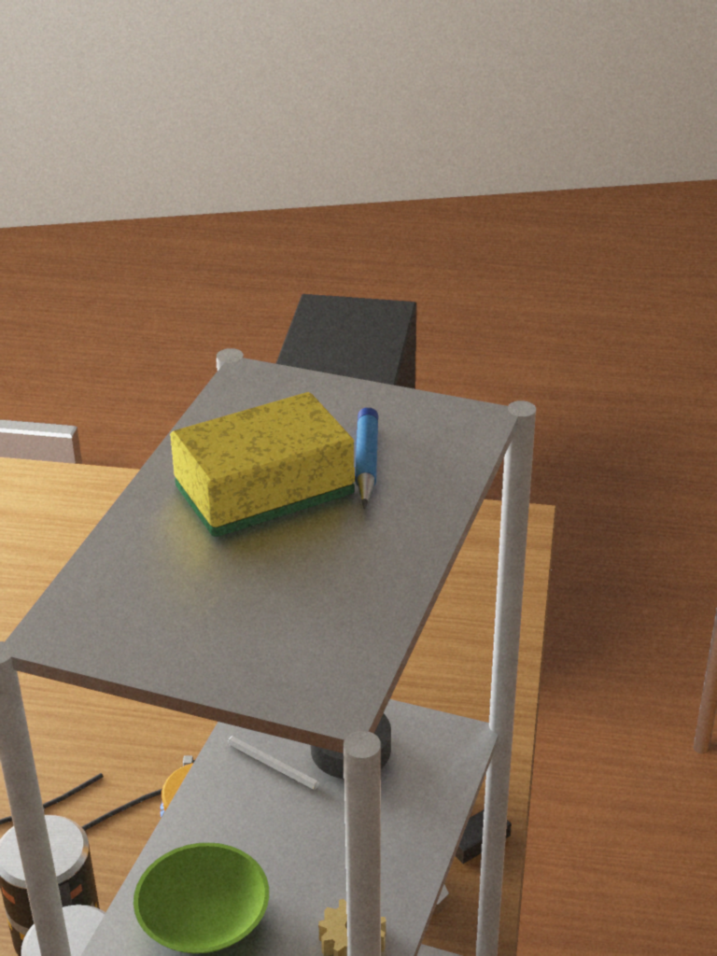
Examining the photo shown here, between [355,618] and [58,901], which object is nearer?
[355,618]

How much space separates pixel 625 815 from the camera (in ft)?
8.546

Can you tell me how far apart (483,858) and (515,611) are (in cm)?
25.1

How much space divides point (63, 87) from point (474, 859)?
3.248 m

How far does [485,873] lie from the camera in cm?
117.8

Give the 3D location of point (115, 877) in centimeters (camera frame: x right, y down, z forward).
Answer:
(-21.0, 34.5, 133.7)

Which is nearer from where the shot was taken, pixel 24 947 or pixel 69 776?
pixel 24 947

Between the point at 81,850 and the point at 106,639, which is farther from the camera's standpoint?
the point at 81,850

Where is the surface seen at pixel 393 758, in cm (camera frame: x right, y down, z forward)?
(2.4, 19.4, 106.9)

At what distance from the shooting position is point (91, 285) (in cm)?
409.2

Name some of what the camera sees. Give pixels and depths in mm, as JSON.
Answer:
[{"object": "sponge", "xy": [262, 463], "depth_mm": 826}, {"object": "bowl", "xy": [201, 897], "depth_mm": 969}]

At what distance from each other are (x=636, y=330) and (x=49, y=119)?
1.681 meters

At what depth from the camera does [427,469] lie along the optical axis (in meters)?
0.884

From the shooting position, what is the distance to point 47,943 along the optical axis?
885mm

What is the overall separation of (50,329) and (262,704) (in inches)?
129.84

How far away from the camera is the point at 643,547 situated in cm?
318.3

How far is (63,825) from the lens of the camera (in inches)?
48.86

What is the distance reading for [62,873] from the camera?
120.2 cm
